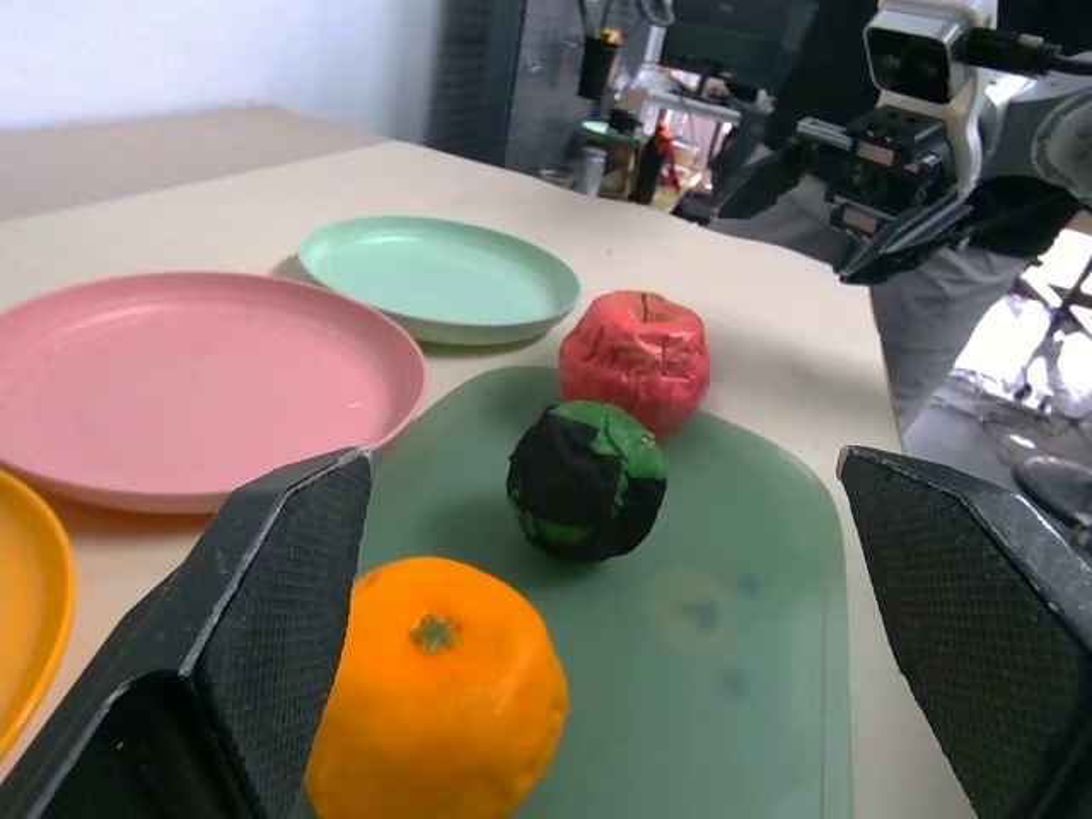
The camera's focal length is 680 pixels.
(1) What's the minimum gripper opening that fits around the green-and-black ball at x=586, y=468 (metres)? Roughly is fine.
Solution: 0.06 m
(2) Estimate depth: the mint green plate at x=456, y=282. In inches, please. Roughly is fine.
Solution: 19 in
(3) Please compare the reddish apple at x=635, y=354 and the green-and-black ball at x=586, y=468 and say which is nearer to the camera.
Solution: the green-and-black ball
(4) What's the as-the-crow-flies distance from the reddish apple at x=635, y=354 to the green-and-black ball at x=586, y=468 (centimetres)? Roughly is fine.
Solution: 9 cm
